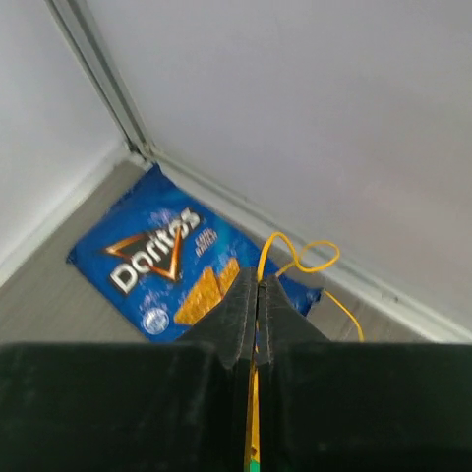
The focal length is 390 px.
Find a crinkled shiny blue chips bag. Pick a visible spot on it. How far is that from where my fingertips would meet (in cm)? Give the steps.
Where the fingertips would meet: pixel (257, 282), depth ≈ 14.9 cm
Crinkled shiny blue chips bag: pixel (161, 256), depth ≈ 48.0 cm
Ahead = object depth − fingertip depth = 48.0 − 14.9 = 33.1 cm
Right of the fingertips ≈ -12.6 cm
Down from the fingertips ≈ 0.8 cm
Distance = √(ahead² + right² + down²) = √(33.1² + (-12.6)² + 0.8²) = 35.4 cm
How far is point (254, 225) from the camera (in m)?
0.55
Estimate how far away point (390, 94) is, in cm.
27.6
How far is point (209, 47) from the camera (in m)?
0.35
